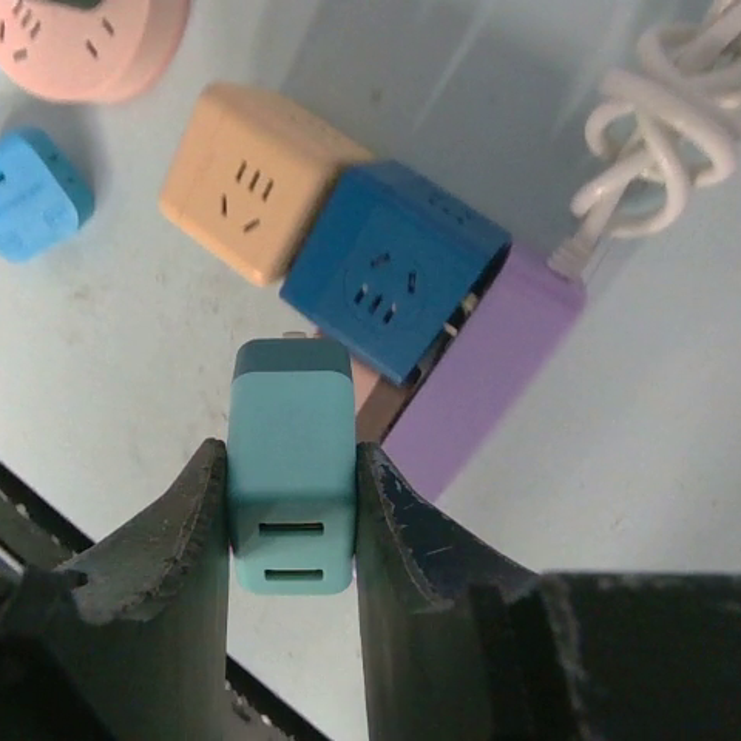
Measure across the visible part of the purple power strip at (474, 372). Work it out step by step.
Physical size ~ 3.1 cm
Opposite edges: (445, 352), (515, 400)
Size in the image = sqrt((515 - 445)**2 + (400 - 352)**2) = 85 px
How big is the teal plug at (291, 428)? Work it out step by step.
Physical size ~ 5.5 cm
Opposite edges: (291, 338), (291, 593)
Size in the image = 593 - 338 = 255 px
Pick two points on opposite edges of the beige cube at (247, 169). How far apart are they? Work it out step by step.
Physical size ~ 5.8 cm
Opposite edges: (189, 124), (312, 219)
Size in the image = sqrt((312 - 189)**2 + (219 - 124)**2) = 155 px
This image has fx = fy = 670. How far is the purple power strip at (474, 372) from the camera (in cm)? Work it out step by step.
Distance from the camera = focal length * physical size / size in the image = 670 * 3.1 / 85 = 24.4 cm
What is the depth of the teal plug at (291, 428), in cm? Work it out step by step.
Distance from the camera = focal length * physical size / size in the image = 670 * 5.5 / 255 = 14.5 cm
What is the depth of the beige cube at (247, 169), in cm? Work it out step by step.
Distance from the camera = focal length * physical size / size in the image = 670 * 5.8 / 155 = 25.1 cm
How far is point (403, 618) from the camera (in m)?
0.062
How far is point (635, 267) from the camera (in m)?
0.258
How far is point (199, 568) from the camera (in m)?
0.085
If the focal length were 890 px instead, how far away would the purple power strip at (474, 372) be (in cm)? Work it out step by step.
Distance from the camera = focal length * physical size / size in the image = 890 * 3.1 / 85 = 32.5 cm
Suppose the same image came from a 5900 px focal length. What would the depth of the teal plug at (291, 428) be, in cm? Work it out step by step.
Distance from the camera = focal length * physical size / size in the image = 5900 * 5.5 / 255 = 127.3 cm
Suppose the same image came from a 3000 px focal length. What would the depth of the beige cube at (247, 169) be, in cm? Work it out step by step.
Distance from the camera = focal length * physical size / size in the image = 3000 * 5.8 / 155 = 112.3 cm
